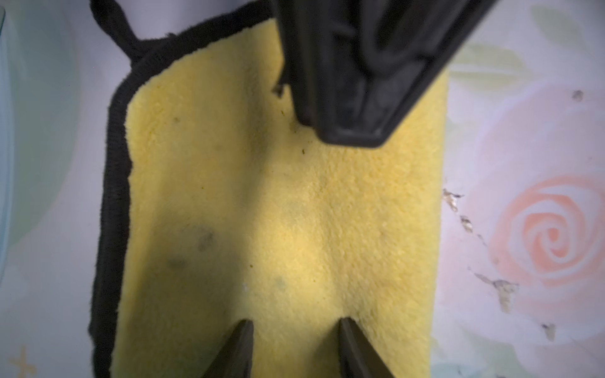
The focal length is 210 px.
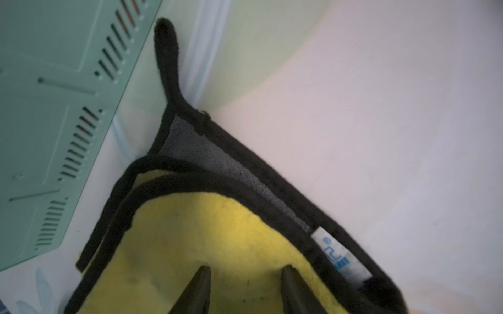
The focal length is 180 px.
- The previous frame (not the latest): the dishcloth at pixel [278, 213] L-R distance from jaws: left by 0.009 m
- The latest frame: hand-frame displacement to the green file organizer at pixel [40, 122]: left by 0.107 m / up by 0.066 m / forward by 0.028 m
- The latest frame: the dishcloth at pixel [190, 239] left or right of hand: left
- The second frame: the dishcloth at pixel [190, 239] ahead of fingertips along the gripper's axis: 0.006 m
